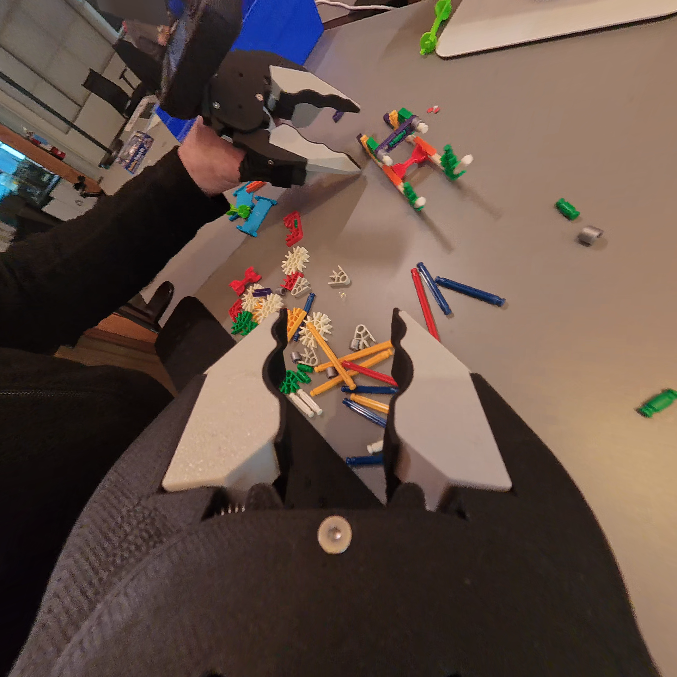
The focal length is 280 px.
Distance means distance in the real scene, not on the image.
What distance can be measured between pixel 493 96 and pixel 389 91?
0.140m

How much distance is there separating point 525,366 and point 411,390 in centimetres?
14.3

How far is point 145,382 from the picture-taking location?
331mm

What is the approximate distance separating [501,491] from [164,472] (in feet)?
0.240

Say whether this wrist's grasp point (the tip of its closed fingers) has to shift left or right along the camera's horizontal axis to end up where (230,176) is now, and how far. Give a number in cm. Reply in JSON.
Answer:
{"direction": "left", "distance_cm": 11.9}

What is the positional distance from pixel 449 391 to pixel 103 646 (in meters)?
0.084

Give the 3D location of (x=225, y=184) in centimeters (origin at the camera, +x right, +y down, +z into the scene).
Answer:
(-13.0, -17.7, 32.6)

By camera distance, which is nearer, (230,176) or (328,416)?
(328,416)

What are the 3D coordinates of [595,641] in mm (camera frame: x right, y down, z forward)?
(35, 42, 39)

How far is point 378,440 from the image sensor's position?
8.78 inches

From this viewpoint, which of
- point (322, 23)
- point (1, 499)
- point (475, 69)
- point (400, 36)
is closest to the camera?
point (1, 499)

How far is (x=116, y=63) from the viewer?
4762mm

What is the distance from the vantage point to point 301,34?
0.472 metres

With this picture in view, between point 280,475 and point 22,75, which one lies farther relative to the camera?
point 22,75

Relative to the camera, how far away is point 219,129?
10.29 inches

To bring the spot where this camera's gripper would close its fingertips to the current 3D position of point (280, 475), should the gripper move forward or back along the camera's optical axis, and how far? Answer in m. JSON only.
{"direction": "forward", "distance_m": 0.083}

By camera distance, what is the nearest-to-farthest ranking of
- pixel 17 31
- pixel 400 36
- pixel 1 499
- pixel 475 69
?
pixel 1 499, pixel 475 69, pixel 400 36, pixel 17 31

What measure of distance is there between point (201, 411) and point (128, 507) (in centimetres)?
2.6

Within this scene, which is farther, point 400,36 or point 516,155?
point 400,36

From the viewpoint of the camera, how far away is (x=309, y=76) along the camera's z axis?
11.50 inches

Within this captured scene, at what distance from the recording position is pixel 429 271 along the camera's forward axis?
0.245m

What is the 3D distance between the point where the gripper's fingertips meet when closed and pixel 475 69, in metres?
0.320

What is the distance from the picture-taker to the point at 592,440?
6.26 inches

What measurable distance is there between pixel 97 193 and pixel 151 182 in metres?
2.401

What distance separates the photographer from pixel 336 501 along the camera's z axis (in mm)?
204

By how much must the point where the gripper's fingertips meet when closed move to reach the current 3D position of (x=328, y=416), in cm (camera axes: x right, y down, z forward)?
(-0.9, 8.4, 10.1)

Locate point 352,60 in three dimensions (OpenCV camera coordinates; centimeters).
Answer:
(2.0, -40.8, 41.7)
